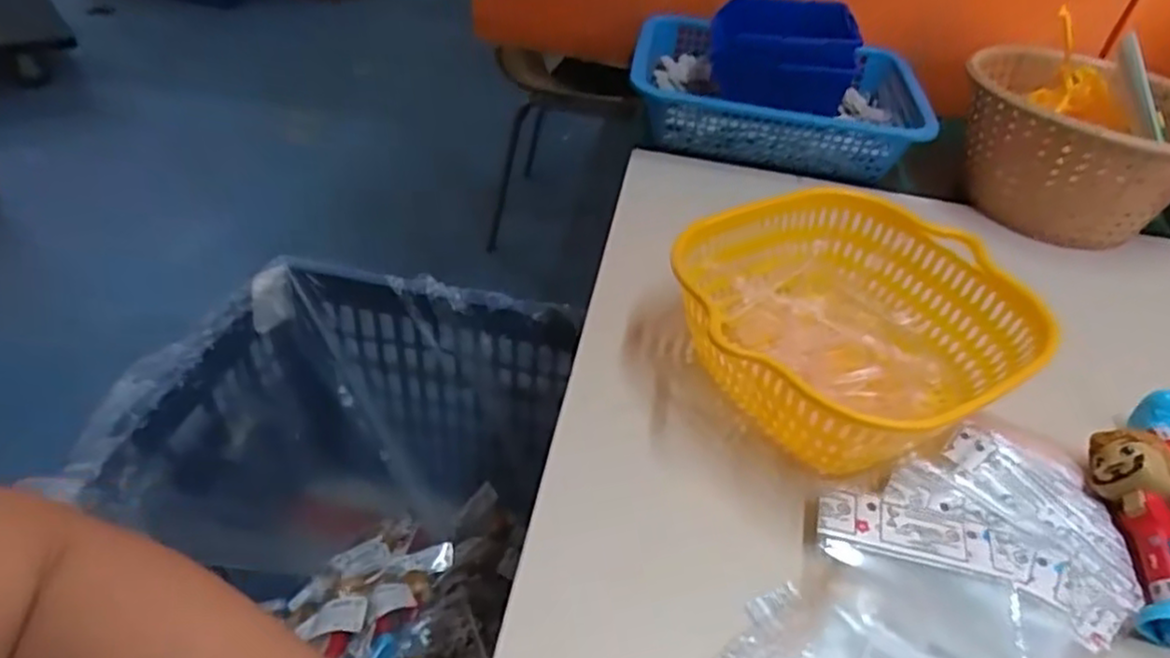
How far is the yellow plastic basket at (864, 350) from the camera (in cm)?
45.2
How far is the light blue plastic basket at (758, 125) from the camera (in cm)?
73.8
